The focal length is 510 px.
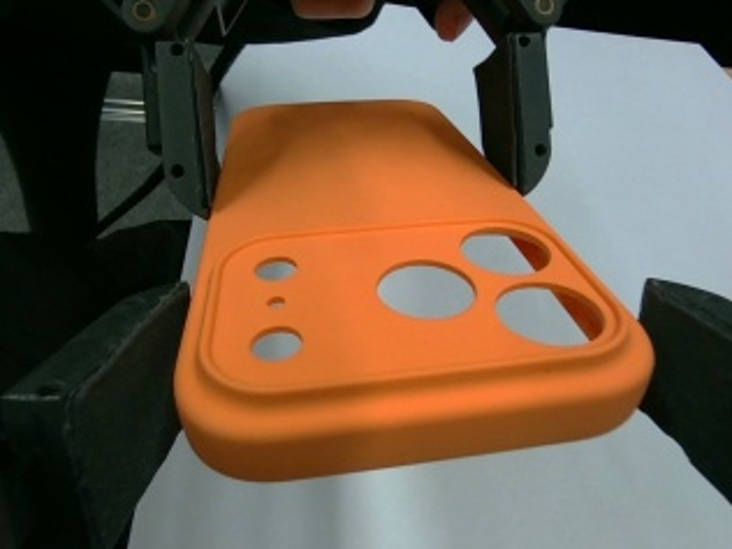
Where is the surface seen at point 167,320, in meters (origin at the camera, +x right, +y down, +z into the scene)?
(-0.031, 0.007, 0.080)

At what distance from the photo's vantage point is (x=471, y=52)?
1.543ft

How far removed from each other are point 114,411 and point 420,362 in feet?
0.136

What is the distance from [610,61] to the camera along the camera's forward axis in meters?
0.504

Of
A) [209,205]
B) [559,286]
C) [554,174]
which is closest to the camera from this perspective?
[559,286]

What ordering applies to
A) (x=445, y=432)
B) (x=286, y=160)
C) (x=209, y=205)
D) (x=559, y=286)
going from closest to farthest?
(x=445, y=432) < (x=559, y=286) < (x=209, y=205) < (x=286, y=160)

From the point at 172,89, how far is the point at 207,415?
0.254ft

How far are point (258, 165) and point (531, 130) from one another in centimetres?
7.2

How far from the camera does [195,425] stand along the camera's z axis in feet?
0.224

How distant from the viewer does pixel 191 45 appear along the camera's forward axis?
4.52 inches

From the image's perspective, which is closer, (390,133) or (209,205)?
(209,205)

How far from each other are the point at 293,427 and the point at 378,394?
12 millimetres

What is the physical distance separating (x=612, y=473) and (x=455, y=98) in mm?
303

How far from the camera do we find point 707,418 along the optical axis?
7.3 cm

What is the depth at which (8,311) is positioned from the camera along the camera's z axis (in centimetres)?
24.9

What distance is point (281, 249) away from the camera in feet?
0.333

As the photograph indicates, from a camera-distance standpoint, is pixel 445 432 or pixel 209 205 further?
pixel 209 205

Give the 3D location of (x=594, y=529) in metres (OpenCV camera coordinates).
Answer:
(0.099, 0.110, 0.215)

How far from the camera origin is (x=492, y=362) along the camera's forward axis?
7.2cm

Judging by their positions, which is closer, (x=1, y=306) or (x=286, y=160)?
(x=286, y=160)

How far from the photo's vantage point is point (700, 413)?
0.243ft

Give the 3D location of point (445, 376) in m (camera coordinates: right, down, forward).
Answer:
(0.011, 0.014, 0.071)

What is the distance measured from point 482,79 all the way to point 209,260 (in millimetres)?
91
